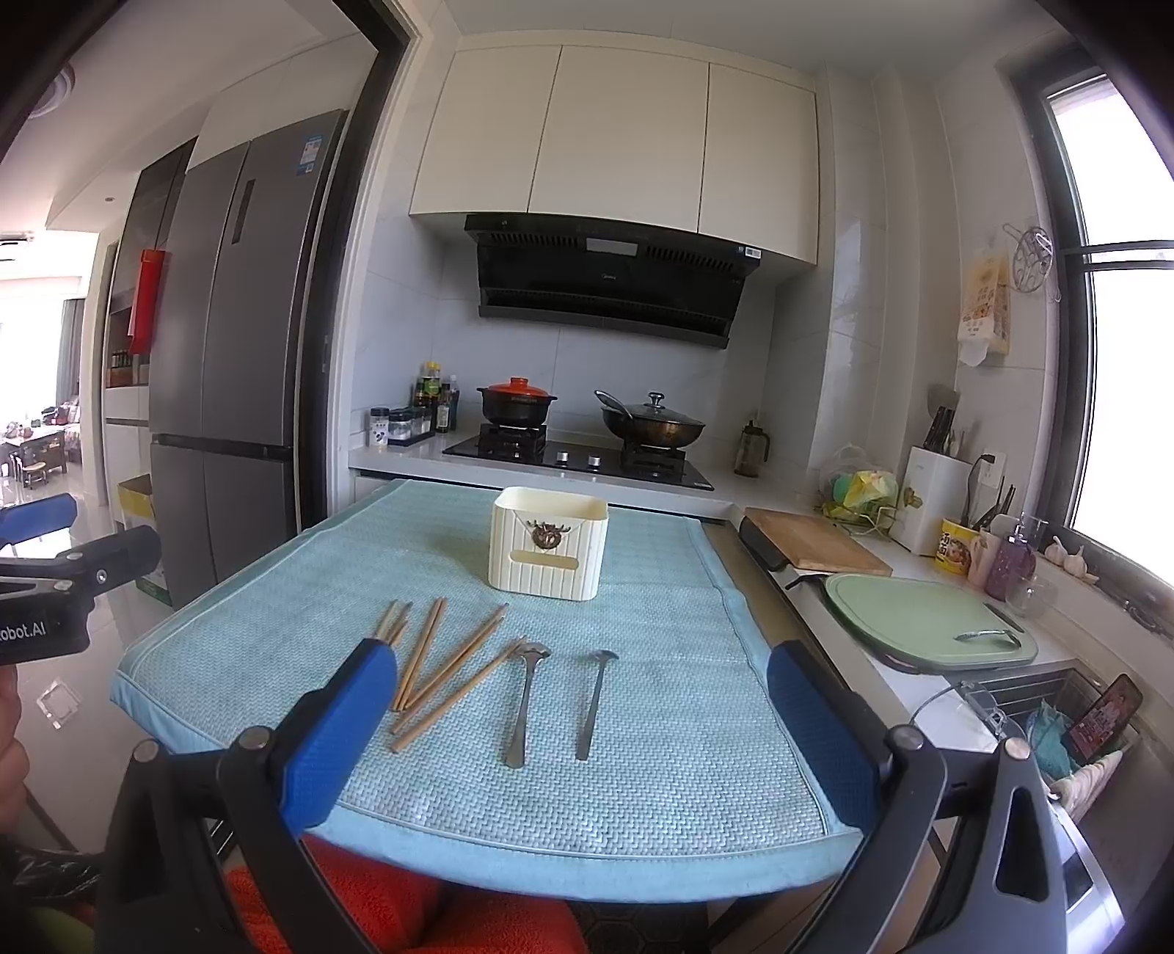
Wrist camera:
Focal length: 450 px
Q1. Moving straight from the camera at a steady speed, which of the metal spoon at 532,650 or the black hob at 519,445 would be reached later?
A1. the black hob

Q2. Using top-left origin pixel coordinates, which of the metal spoon at 532,650 or the black hob at 519,445 has the minimum vertical coordinate?
A2. the black hob

